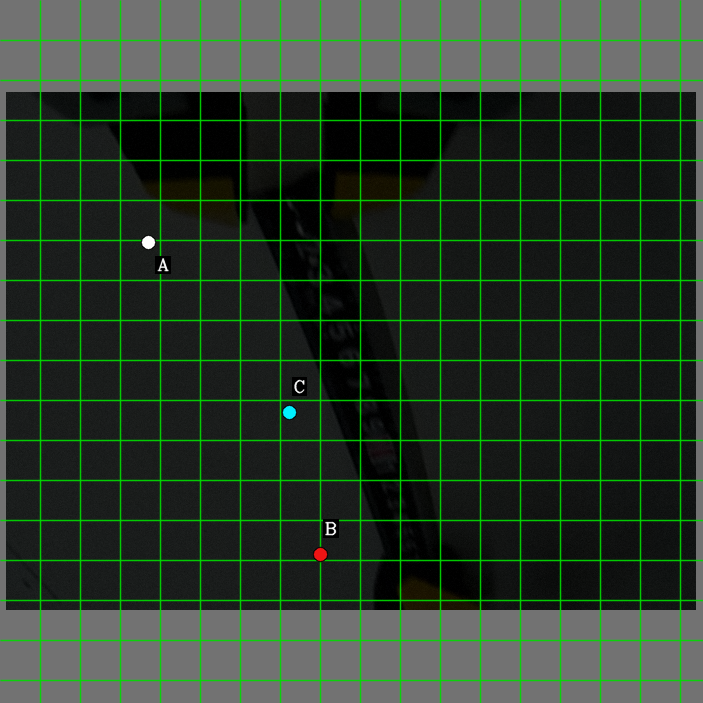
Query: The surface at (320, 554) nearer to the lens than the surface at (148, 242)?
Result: No
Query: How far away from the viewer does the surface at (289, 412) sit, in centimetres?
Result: It's 16.3 centimetres away.
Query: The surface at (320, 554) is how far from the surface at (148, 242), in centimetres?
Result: I'd say 16.8 centimetres.
